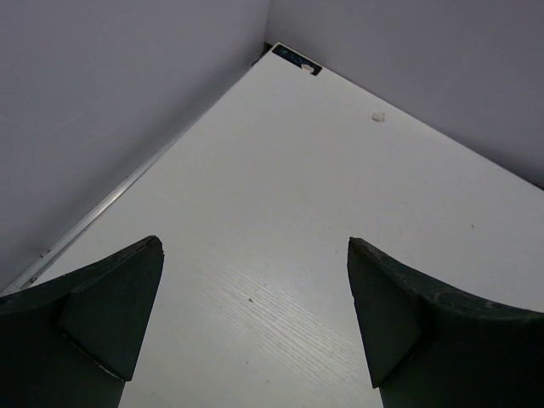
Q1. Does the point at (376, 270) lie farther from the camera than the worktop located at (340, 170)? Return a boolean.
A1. False

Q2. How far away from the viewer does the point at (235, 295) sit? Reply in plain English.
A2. The point at (235, 295) appears at a camera distance of 0.467 metres.

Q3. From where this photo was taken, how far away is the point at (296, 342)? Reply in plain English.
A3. Looking through the camera, the point at (296, 342) is about 0.450 metres away.

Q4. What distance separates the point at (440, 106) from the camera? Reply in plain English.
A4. The distance between the camera and the point at (440, 106) comes out to 0.638 metres.

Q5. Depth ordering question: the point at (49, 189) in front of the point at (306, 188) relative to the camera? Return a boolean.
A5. True

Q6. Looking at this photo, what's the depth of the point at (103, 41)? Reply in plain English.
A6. Looking through the camera, the point at (103, 41) is about 0.382 metres away.

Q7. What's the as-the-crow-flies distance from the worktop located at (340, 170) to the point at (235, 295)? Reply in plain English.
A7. The point at (235, 295) lies at a distance from the worktop located at (340, 170) of about 0.283 metres.

